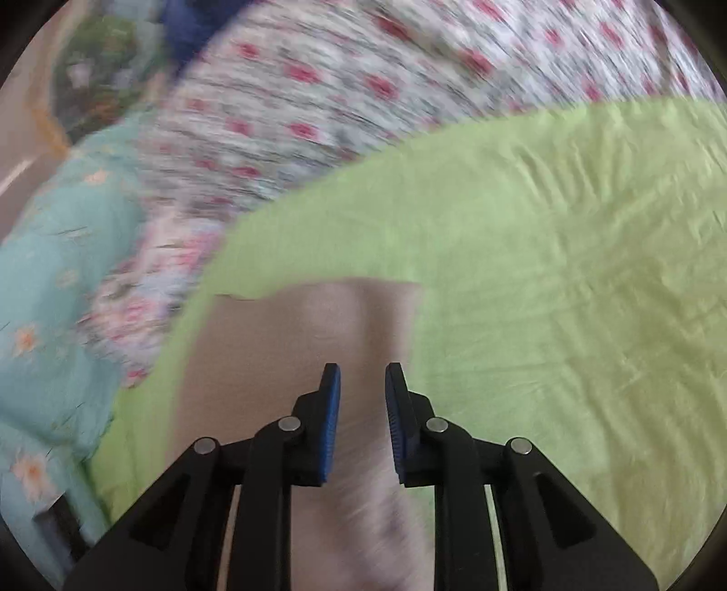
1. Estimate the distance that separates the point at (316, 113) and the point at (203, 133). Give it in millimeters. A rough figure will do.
about 223 millimeters
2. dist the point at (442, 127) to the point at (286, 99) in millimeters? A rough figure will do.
about 238 millimeters
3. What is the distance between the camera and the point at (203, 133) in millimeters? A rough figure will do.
about 389 millimeters
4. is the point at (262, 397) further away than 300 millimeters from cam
no
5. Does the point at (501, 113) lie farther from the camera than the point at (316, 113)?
no
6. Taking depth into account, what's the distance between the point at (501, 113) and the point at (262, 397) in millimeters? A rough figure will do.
about 461 millimeters
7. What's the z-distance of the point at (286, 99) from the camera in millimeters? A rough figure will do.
about 331 millimeters
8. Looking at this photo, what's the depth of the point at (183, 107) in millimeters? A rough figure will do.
about 357 millimeters
